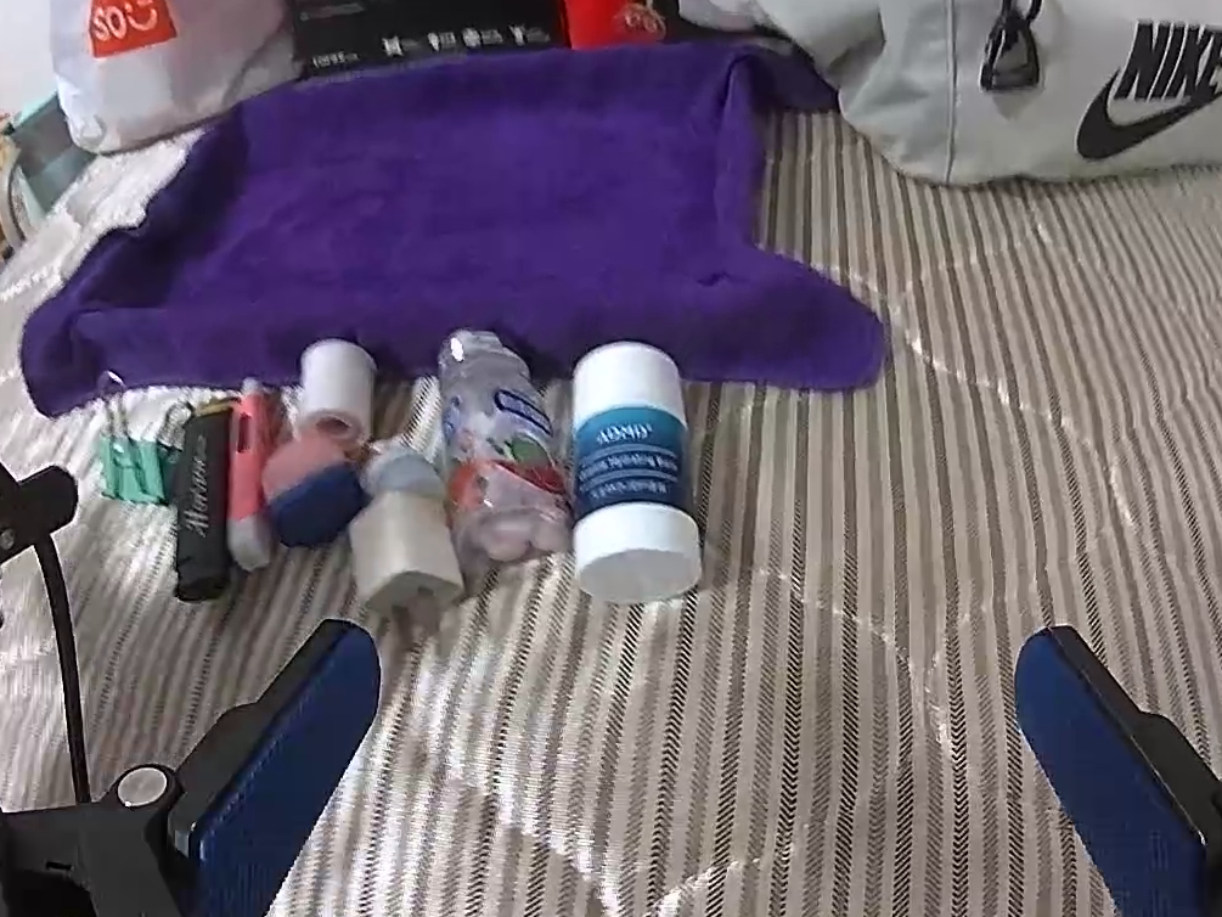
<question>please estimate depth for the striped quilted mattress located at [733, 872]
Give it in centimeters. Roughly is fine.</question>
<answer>17</answer>
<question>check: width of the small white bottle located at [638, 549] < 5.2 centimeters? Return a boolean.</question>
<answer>True</answer>
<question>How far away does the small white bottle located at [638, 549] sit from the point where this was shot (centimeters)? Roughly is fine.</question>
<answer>19</answer>
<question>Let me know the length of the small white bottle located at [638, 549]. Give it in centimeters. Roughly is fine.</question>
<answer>8</answer>
